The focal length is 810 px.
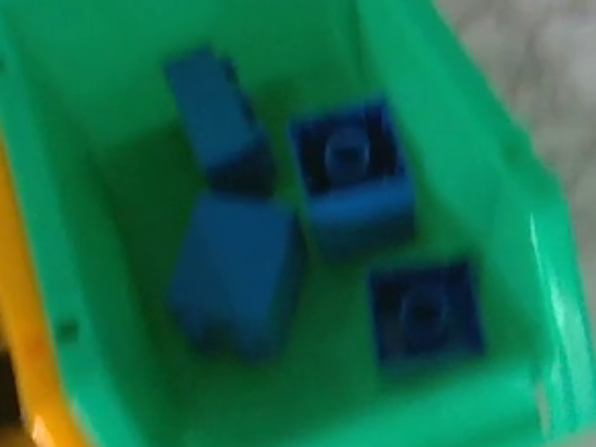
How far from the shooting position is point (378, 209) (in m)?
0.236

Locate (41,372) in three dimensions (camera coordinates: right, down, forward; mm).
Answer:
(-59, 35, 182)

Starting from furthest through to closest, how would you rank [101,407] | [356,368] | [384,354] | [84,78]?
[84,78]
[356,368]
[384,354]
[101,407]

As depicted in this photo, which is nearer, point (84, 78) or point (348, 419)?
point (348, 419)

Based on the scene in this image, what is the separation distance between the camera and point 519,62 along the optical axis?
0.982 ft

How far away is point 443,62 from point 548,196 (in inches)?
1.75

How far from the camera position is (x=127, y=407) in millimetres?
185

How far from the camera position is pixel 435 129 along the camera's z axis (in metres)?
0.220

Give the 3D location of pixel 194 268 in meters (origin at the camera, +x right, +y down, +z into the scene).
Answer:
(-0.031, 0.014, 0.238)

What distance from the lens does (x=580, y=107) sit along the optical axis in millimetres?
286

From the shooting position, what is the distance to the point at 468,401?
19.5 cm

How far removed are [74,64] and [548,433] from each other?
0.608 ft

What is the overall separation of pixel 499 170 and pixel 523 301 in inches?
1.36

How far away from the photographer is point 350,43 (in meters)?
0.289

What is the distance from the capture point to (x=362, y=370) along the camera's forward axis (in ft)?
0.819

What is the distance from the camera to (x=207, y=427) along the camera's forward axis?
0.814 feet

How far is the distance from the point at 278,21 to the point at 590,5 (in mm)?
117

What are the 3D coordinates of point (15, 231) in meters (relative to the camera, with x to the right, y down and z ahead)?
(-0.072, 0.002, 0.204)

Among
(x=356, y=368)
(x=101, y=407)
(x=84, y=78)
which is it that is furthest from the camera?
(x=84, y=78)

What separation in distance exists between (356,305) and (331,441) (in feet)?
0.237

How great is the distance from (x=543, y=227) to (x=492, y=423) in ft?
0.164

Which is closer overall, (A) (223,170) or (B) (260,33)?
(A) (223,170)

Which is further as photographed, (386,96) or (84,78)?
(84,78)
